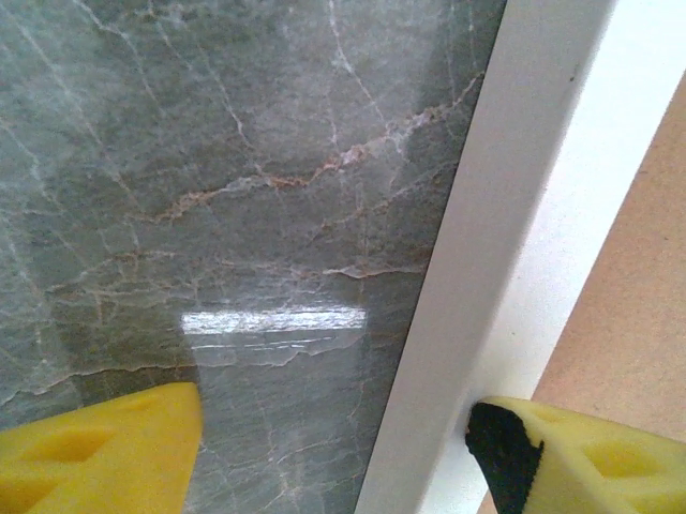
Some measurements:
the point at 150,104 observed depth:
6.8 cm.
the point at 218,74 observed depth:
6.9 cm.
the point at 509,109 observed depth:
7.6 cm.
